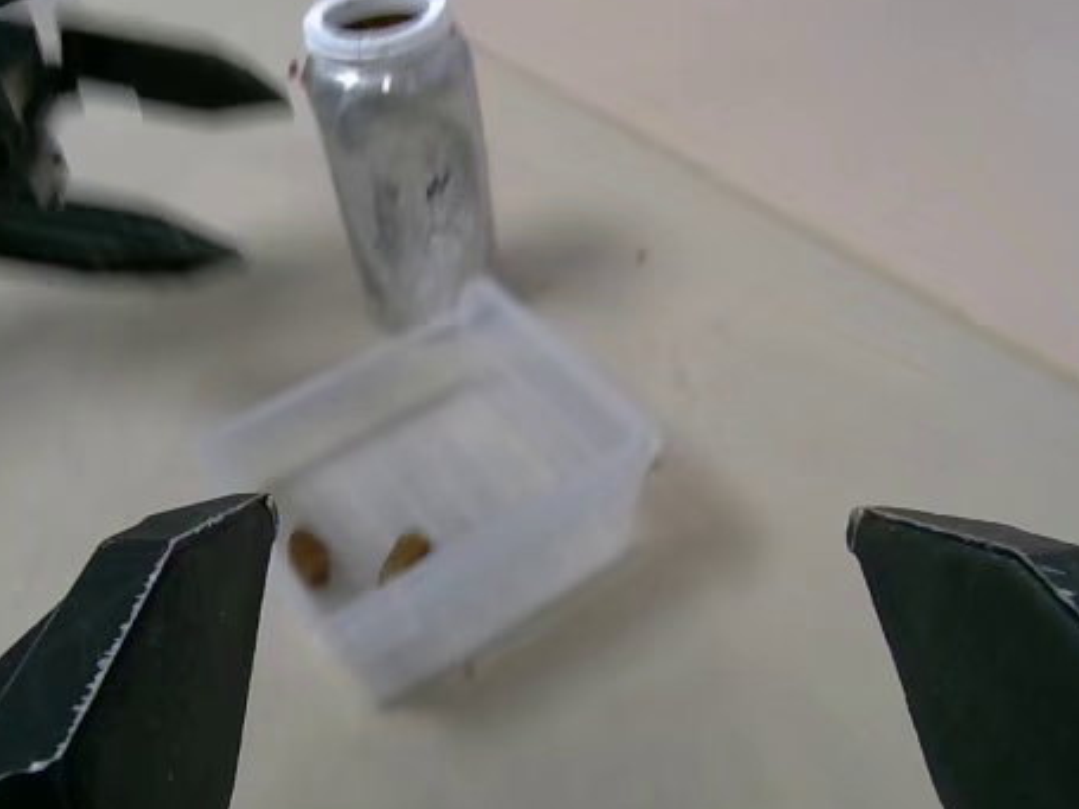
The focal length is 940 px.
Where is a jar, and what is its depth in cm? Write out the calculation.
Pixel: (399, 150)
Opposite edges: (330, 170), (483, 125)
Size in pixels = √((483 − 330)² + (170 − 125)²) = 159 px
Real size ≈ 5.2 cm
Depth = focal length × real size / size in pixels = 940 × 5.2 / 159 = 30.7 cm
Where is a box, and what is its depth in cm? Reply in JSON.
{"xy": [435, 475], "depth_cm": 28.8}
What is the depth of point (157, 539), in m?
0.077
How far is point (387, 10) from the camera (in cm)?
30.1
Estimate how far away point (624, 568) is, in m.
0.255
